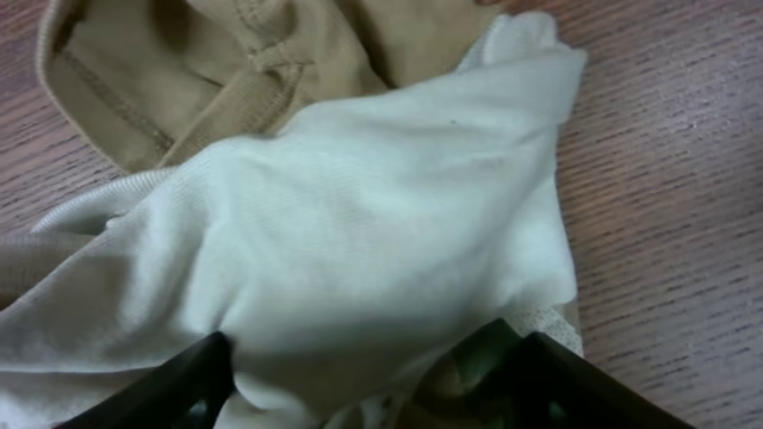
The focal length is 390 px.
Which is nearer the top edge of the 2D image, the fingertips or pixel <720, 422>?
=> the fingertips
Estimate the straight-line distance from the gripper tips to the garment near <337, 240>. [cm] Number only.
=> 3.4
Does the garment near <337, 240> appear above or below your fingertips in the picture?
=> above
